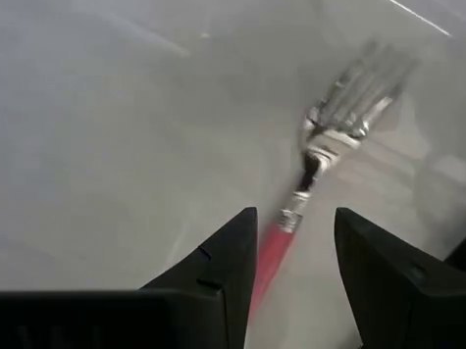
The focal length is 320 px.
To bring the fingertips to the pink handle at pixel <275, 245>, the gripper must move 9 mm to the left, 47 mm down and 59 mm forward.
